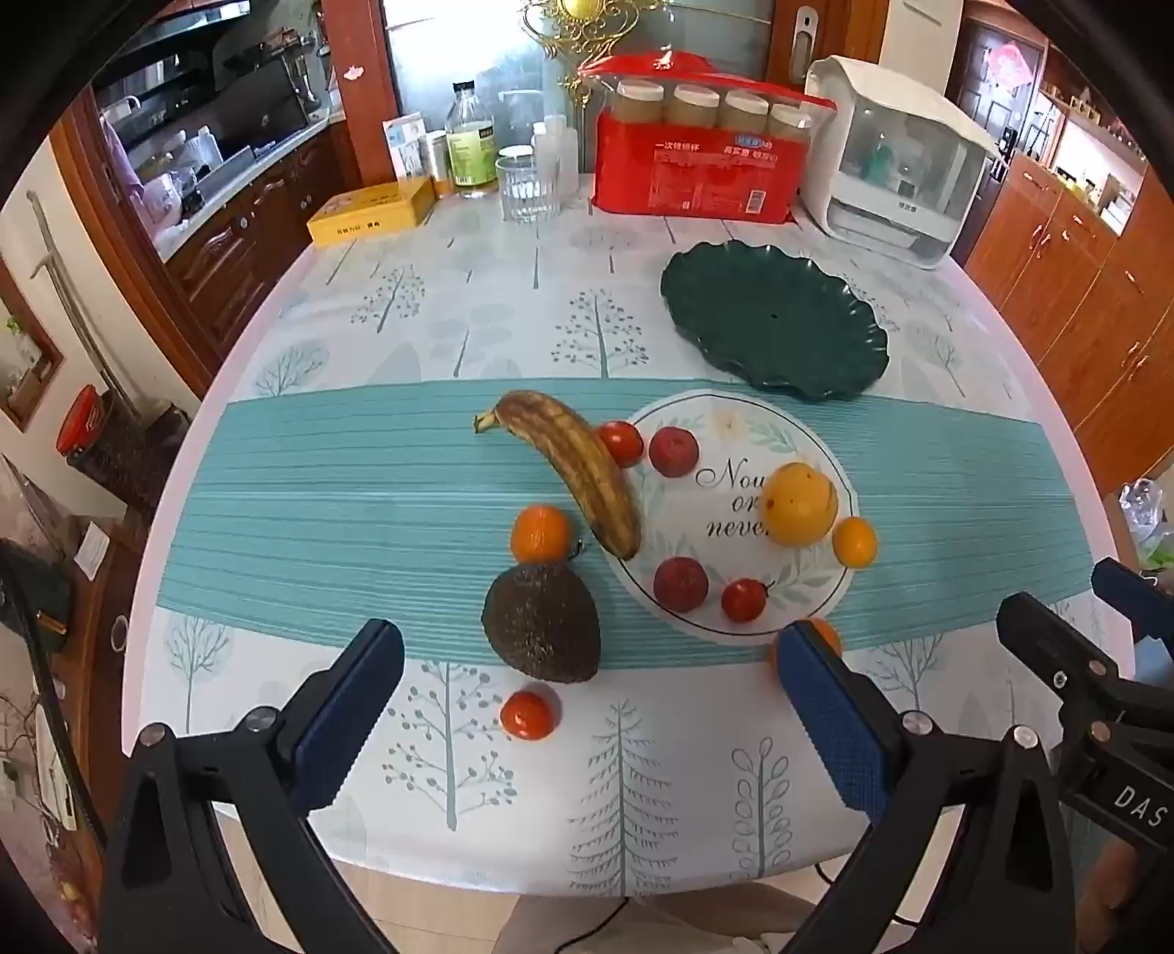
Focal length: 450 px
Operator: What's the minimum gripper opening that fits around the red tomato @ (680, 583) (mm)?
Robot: 32 mm
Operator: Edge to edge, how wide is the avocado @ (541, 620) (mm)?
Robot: 60 mm
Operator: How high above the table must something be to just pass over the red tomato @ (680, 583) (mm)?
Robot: 26 mm
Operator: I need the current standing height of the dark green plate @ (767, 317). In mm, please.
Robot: 21 mm
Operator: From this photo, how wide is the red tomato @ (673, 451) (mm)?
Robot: 34 mm
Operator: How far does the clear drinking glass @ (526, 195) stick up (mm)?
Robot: 73 mm
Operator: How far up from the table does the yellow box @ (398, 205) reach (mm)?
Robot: 47 mm
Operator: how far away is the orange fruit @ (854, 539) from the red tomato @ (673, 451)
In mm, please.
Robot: 140 mm
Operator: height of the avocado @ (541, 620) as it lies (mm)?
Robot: 59 mm
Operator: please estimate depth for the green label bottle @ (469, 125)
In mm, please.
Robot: 469 mm
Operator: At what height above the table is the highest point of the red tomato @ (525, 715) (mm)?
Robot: 23 mm
